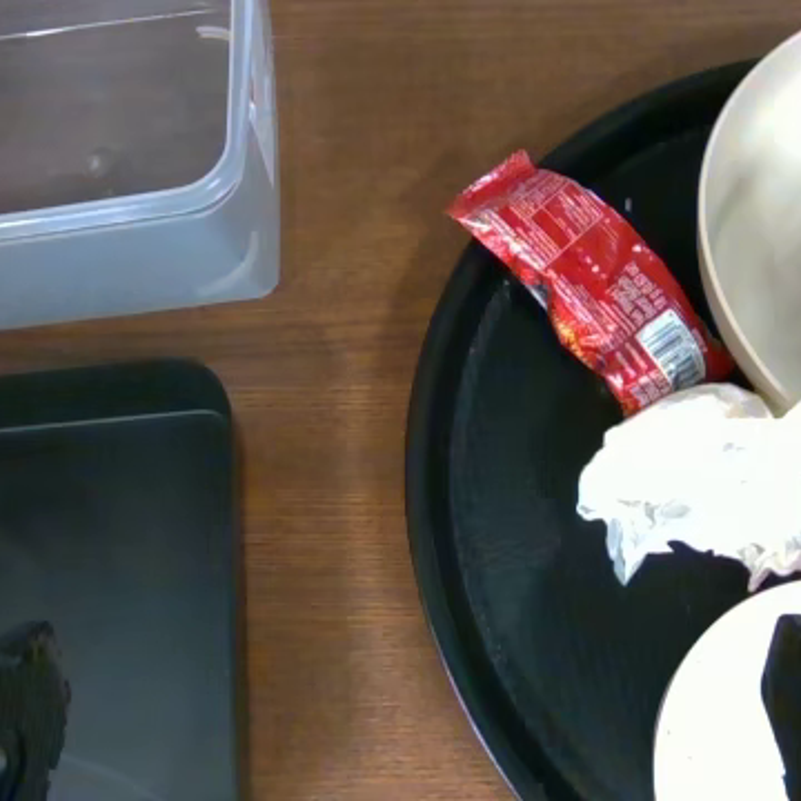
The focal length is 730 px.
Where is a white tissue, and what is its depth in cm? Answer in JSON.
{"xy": [693, 477], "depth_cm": 24.7}
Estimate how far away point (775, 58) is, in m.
0.275
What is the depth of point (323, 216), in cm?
32.7
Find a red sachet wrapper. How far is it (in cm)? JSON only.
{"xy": [568, 245], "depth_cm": 27.6}
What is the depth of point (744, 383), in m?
0.279
